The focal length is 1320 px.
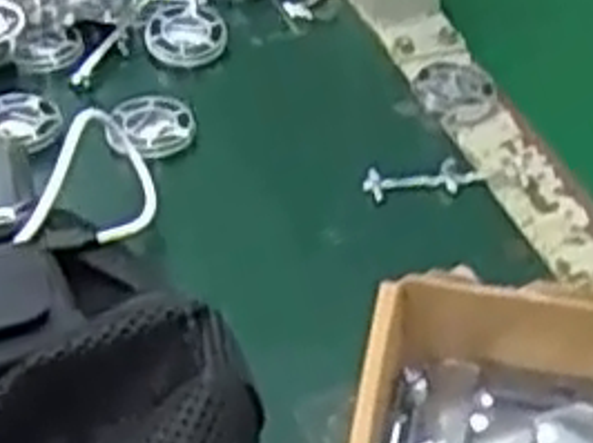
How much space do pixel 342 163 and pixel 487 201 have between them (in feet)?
0.214

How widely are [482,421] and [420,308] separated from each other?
0.044 metres

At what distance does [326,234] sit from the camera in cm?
55.5

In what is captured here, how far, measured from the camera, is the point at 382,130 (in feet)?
1.979

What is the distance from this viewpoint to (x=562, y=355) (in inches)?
18.34

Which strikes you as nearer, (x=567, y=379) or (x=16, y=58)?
(x=567, y=379)

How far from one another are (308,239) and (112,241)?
0.275 feet

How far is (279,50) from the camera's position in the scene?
65.5 cm

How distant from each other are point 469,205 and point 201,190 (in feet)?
0.382

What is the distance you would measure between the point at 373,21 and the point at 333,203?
0.153 meters

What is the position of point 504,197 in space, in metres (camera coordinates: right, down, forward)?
(0.091, -0.011, 0.578)

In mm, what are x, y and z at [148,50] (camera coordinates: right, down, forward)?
(-73, -85, 646)

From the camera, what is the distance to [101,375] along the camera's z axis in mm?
417

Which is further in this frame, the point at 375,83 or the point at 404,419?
the point at 375,83

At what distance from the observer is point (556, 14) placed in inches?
31.77

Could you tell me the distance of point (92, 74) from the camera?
0.635 metres

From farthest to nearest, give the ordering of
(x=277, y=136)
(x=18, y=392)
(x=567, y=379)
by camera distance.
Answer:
(x=277, y=136)
(x=567, y=379)
(x=18, y=392)

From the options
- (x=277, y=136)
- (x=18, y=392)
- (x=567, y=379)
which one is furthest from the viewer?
(x=277, y=136)

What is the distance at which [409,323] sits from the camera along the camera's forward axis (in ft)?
1.527

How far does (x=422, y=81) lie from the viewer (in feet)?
2.060

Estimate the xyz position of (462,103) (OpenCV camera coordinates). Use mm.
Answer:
(78, -56, 621)

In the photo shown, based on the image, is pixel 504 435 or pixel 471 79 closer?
pixel 504 435

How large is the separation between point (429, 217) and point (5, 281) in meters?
0.201
